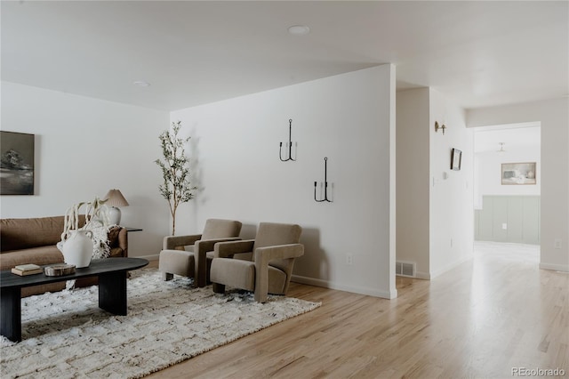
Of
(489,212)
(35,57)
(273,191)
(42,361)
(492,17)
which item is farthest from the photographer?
(489,212)

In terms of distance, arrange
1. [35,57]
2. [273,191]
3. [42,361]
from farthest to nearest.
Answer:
1. [273,191]
2. [35,57]
3. [42,361]

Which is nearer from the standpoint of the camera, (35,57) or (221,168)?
(35,57)

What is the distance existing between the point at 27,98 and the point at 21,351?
3731 millimetres

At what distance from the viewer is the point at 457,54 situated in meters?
3.89

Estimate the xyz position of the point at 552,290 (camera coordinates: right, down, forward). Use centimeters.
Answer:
(311, 117, 451)

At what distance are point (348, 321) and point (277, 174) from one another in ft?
7.63

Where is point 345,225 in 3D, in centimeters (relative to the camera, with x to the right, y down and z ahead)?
(70, 42, 450)

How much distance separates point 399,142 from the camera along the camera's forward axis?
5.47 m

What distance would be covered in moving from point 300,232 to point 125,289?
1908 millimetres

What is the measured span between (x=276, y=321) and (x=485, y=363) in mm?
1586

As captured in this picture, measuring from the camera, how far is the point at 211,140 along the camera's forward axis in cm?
605

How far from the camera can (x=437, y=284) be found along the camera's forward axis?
481 centimetres

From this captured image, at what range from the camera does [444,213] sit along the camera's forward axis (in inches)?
222

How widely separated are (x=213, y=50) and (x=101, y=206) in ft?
6.00

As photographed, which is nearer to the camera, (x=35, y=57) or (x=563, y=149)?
(x=35, y=57)

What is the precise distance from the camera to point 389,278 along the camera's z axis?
4.14m

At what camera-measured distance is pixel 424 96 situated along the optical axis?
5246mm

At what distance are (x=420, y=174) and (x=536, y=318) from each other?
226cm

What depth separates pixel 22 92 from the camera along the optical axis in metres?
5.07

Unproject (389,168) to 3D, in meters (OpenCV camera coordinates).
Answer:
(1.13, -0.22, 4.18)

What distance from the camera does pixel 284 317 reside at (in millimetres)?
3438

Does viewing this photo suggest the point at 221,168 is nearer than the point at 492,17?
No
